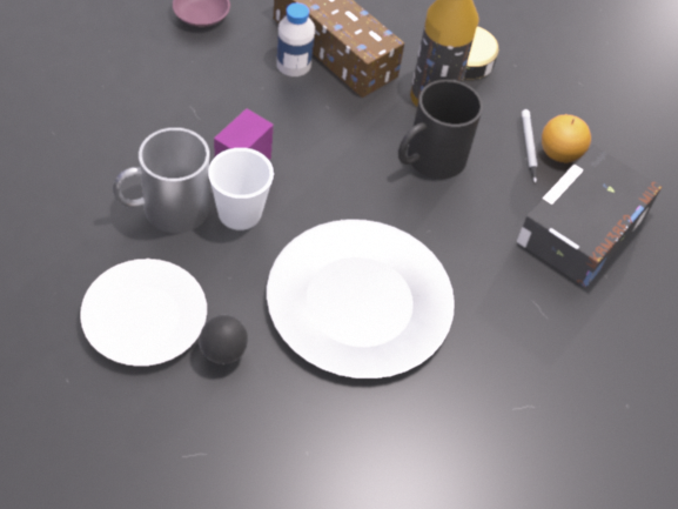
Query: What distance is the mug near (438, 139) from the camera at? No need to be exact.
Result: 1.3 m
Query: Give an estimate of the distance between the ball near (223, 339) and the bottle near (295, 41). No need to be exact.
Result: 0.5 m
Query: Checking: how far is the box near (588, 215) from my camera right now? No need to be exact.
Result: 1.3 m
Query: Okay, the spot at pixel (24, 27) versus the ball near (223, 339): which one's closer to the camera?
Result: the ball near (223, 339)
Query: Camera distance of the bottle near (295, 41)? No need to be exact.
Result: 1.4 m
